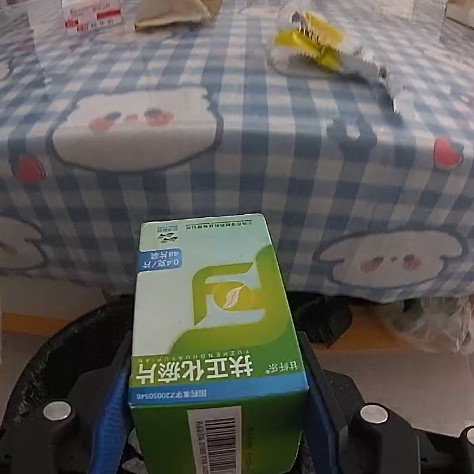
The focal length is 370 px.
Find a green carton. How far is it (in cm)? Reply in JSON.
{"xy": [218, 380], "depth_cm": 9.3}
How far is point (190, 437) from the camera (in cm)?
9.4
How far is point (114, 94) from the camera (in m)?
0.23
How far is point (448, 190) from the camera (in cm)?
20.7
